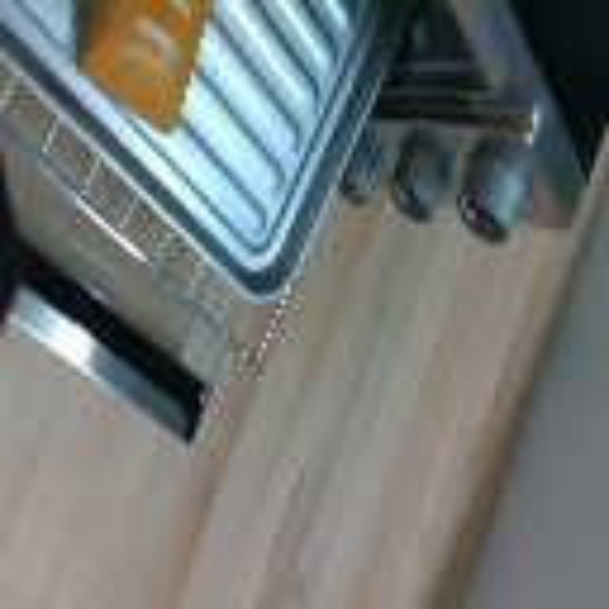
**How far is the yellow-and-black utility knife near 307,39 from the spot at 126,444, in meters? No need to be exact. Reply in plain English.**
This image doesn't seem to have a yellow-and-black utility knife in it.

**For this image, is the spot at 430,45 less than 0.5m away from the camera? (Y/N)**
Y

**Give me the range from the camera to the oven knobs near 430,173. Answer in meters. No need to be exact. Reply in plain English.**
Close to 0.37m.

